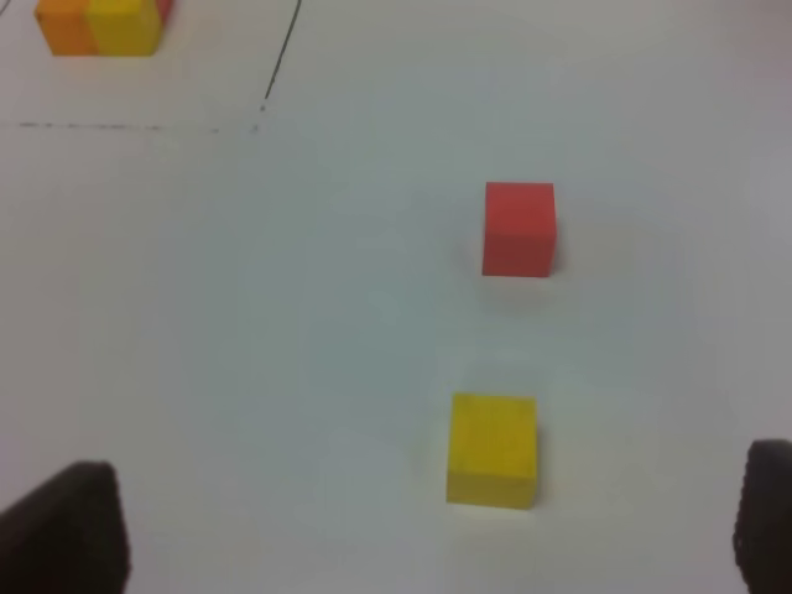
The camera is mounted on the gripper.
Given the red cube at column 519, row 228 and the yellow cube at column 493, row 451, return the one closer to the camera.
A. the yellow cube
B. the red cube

A

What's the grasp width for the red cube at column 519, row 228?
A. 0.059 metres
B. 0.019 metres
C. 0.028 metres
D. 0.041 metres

D

